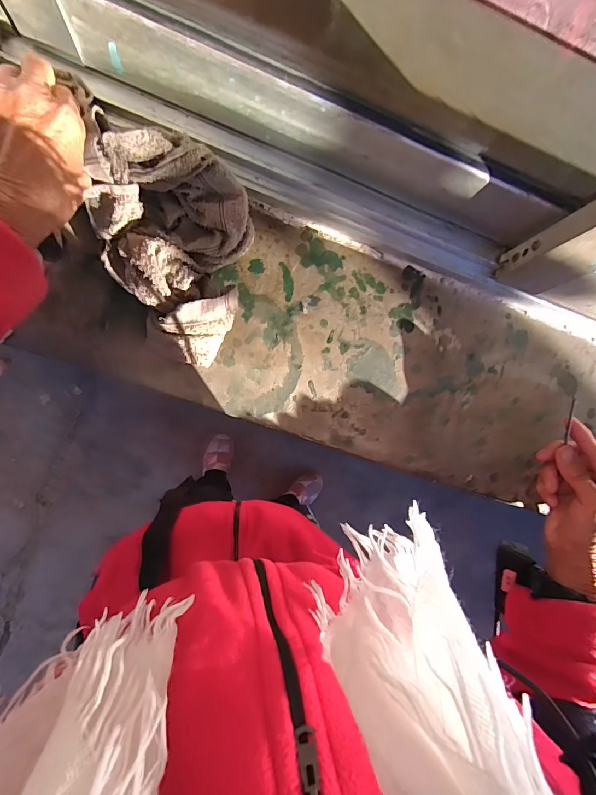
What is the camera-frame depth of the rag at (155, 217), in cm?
31.9
